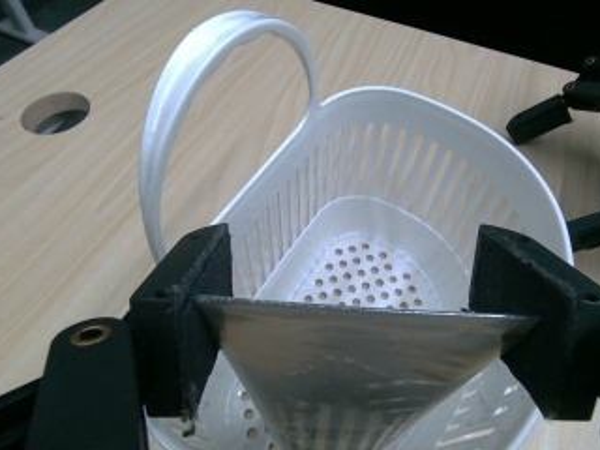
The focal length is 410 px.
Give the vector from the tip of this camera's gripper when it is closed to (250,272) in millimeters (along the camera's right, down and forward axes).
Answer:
(-36, 13, 66)

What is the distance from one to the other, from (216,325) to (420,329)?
0.036 m

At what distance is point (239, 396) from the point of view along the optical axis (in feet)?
0.637

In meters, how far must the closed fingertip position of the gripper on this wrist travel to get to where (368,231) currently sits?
0.134

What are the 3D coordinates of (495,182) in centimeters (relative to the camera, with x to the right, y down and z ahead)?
(8.3, -1.8, 16.8)

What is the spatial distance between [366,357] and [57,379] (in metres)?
0.047

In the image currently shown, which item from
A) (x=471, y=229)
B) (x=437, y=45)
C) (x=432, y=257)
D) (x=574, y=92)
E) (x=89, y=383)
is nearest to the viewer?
(x=89, y=383)

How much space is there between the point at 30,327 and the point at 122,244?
0.063 meters

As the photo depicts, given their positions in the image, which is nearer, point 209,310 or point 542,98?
point 209,310

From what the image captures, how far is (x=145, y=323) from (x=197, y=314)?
10mm

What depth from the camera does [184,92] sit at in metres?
0.096

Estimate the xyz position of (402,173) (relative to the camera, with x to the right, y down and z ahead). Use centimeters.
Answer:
(5.3, -2.6, 20.7)

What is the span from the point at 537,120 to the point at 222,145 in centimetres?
22.7

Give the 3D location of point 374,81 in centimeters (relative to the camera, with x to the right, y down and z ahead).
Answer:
(6.3, -12.2, 34.3)

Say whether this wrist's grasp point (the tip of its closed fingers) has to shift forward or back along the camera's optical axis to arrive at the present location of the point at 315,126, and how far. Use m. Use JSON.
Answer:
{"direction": "forward", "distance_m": 0.059}

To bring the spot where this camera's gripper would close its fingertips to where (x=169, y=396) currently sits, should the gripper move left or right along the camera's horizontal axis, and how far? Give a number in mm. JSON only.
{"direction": "left", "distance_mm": 37}

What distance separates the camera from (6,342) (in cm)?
21.7

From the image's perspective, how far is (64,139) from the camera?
30.2 centimetres

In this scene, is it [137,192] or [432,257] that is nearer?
[432,257]

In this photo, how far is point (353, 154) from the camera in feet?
0.669

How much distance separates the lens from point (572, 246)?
230mm

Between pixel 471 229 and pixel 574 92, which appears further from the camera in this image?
pixel 574 92

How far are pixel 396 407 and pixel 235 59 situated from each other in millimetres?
340

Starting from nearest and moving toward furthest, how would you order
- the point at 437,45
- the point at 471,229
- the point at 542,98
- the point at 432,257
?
1. the point at 471,229
2. the point at 432,257
3. the point at 542,98
4. the point at 437,45

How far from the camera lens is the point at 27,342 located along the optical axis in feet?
0.713

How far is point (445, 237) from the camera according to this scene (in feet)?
0.696

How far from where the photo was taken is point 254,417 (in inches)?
7.45
